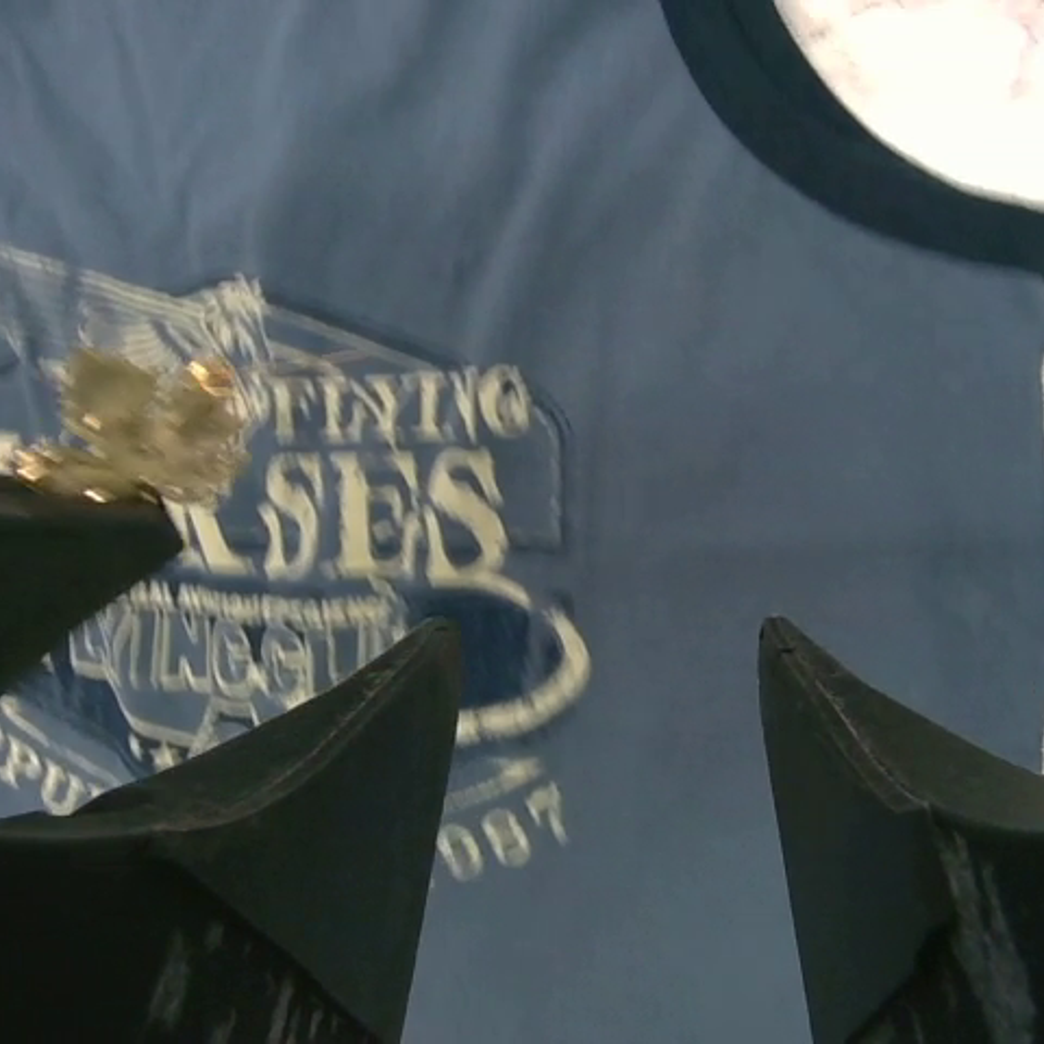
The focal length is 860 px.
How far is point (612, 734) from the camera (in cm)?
25.5
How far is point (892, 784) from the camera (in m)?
0.08
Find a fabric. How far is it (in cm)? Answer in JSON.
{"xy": [631, 364], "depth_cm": 24.0}
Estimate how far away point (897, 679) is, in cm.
23.4
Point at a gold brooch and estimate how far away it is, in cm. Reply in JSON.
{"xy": [159, 433], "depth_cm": 17.3}
